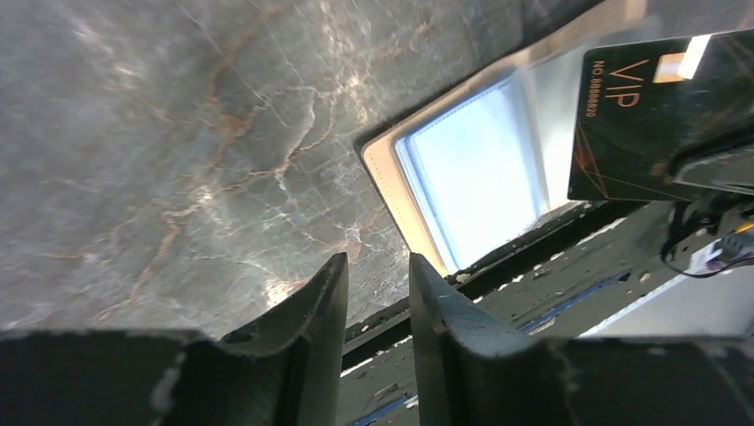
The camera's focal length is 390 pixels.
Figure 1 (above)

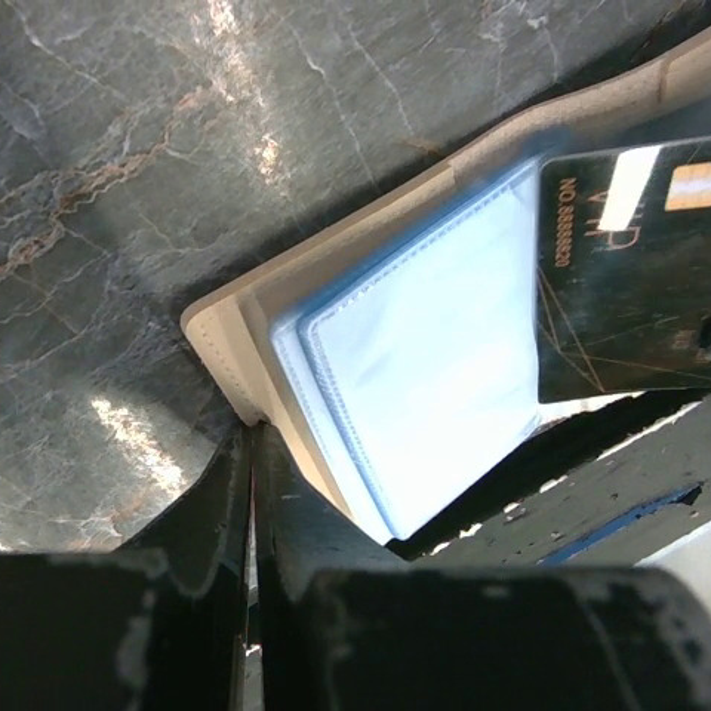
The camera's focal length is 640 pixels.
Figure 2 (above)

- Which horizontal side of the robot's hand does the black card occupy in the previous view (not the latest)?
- Right.
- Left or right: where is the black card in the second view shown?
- Right.
